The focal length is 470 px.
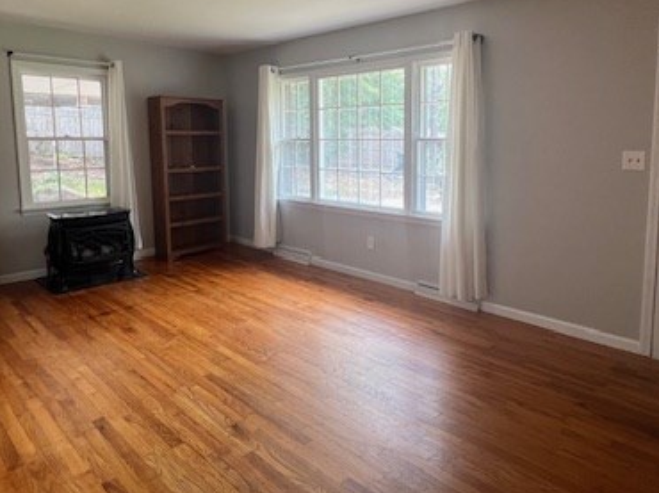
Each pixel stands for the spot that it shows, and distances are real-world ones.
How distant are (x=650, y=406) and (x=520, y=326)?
3.51 feet

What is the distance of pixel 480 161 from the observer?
3366 millimetres

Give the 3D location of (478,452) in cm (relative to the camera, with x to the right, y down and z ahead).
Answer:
(66, 89, 212)

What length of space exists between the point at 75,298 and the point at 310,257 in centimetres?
220

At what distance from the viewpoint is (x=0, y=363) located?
3136 millimetres

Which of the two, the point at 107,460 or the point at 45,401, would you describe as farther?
the point at 45,401

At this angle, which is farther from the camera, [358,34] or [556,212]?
[358,34]

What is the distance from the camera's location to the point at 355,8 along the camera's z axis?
11.7ft

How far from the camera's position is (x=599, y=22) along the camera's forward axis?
2.67 meters

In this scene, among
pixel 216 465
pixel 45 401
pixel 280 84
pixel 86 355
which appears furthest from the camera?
pixel 280 84

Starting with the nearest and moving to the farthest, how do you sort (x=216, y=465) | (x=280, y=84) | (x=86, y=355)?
(x=216, y=465), (x=86, y=355), (x=280, y=84)

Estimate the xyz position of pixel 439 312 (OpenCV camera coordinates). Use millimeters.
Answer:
(886, 498, 3711)

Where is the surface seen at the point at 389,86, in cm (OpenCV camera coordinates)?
(56, -147, 405)

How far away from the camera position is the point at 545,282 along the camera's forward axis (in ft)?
10.7

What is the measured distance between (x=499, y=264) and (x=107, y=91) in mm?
4275

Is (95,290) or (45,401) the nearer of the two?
(45,401)

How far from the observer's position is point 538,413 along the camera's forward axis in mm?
2368

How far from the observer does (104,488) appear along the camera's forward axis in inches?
80.9

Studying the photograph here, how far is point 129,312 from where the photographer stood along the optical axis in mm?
3960

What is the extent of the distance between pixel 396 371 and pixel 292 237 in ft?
9.22

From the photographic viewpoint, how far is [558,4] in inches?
111

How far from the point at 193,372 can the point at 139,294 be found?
1.72 meters

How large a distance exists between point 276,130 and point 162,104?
1248 millimetres
